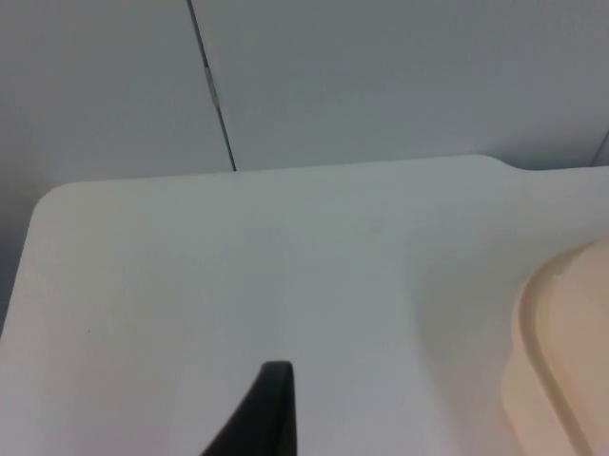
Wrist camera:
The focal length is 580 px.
Prompt: the depth at the spot at pixel (404, 164)?
Response: 63.0cm

Prompt: the depth at the spot at pixel (277, 430)?
Response: 9.0cm

Prompt: the depth at the spot at pixel (386, 199)?
Response: 60.6cm

Prompt: the depth at the spot at pixel (90, 363)?
Response: 52.2cm

Prompt: the depth at the spot at pixel (584, 229)?
Response: 57.0cm

Prompt: the depth at the spot at pixel (216, 361)?
Response: 51.6cm

Prompt: Where along the depth axis is the spot at pixel (43, 107), counting from the camera?
Response: 54.5cm

